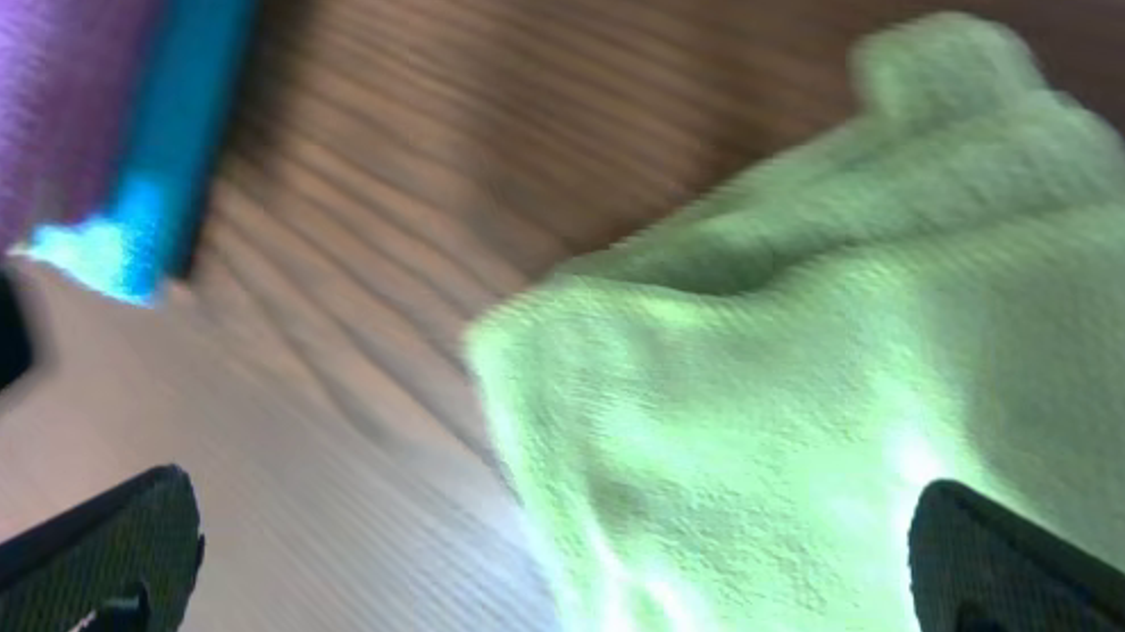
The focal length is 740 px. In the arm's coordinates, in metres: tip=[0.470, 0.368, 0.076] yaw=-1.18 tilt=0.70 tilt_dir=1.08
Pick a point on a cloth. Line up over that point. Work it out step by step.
Cloth: pixel (930, 308)
Where the gripper would land: (682, 463)
Gap right in the picture ≈ 0.045 m
Gap up in the picture ≈ 0.030 m
Picture right, in the arm's axes = (cos(yaw), sin(yaw)) = (cos(-1.18), sin(-1.18)) = (0.381, -0.925)
Picture up, in the arm's axes = (-sin(yaw), cos(yaw)) = (0.925, 0.381)
Move = gap right * picture right + gap up * picture up = 0.045 * (0.381, -0.925) + 0.030 * (0.925, 0.381) = (0.045, -0.030) m
Target = tip + move = (0.470, 0.368) + (0.045, -0.030) = (0.515, 0.338) m
Length of the move = sqrt(0.045^2 + (-0.030)^2) = 0.054 m
Lined up already (within 0.02 m)? 0.054 >= 0.02, so no
